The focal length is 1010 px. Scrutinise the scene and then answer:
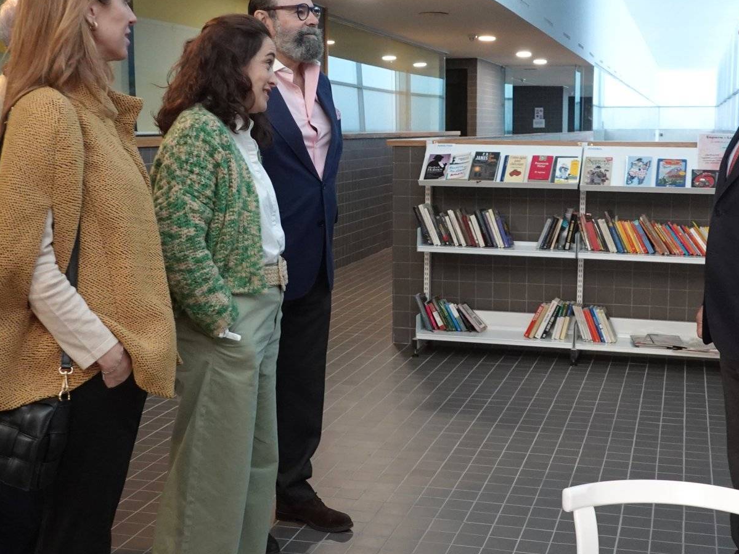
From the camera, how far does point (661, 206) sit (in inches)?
236

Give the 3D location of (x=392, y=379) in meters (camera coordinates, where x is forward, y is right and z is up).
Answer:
(5.59, 0.13, -0.57)

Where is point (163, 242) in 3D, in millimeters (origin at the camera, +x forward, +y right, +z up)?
(2388, -487, 82)

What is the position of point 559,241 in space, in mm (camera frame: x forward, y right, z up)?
(5890, 1122, 211)

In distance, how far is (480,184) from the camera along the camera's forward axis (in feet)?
19.8

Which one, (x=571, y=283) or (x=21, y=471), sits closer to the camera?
(x=21, y=471)

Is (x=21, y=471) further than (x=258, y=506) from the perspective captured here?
No

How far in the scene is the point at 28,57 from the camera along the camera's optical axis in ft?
6.34

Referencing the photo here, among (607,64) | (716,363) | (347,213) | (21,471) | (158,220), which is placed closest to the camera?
(21,471)

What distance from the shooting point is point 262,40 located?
260 centimetres

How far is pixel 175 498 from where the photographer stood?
8.28ft

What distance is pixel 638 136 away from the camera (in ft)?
48.5

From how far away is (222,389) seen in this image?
2.50 meters

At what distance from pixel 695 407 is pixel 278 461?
101 inches

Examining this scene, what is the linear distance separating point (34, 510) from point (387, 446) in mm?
1989

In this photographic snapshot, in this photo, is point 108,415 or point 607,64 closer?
point 108,415

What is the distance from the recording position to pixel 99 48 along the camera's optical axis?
79.6 inches

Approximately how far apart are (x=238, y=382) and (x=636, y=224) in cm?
379

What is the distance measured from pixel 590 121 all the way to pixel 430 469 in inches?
702

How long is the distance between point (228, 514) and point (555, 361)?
12.3 ft

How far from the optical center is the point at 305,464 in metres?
3.51

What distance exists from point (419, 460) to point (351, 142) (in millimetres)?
6436

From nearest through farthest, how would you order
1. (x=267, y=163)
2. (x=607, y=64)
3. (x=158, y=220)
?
(x=158, y=220) < (x=267, y=163) < (x=607, y=64)
